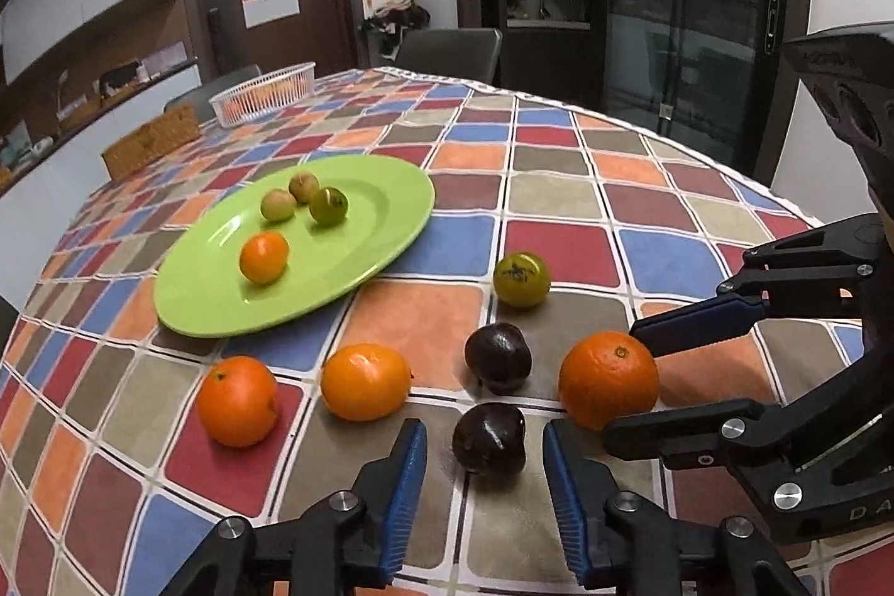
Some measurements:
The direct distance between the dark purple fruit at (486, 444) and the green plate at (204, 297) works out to 206 millimeters.
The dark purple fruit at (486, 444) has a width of 25 millimeters.
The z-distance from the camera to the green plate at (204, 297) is 202 millimeters.
